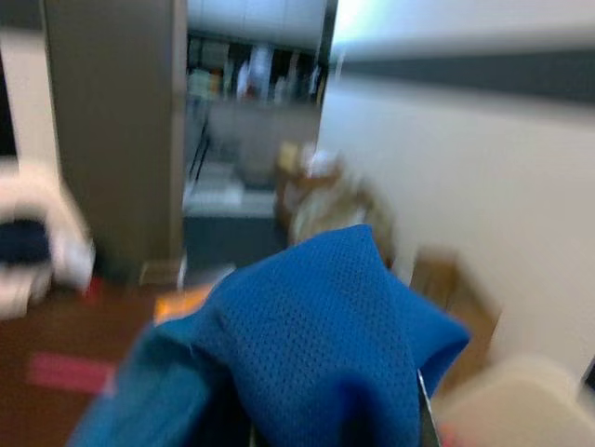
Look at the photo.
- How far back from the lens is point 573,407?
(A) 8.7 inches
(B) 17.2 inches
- B
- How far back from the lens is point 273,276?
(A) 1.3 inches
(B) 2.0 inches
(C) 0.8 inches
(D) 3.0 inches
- D
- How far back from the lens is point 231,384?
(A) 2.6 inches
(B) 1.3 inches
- A
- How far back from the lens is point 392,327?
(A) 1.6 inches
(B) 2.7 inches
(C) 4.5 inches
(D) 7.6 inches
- B
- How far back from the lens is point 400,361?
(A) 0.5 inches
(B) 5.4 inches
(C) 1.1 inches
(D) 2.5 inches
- D
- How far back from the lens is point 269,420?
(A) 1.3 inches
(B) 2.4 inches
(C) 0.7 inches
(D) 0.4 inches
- B
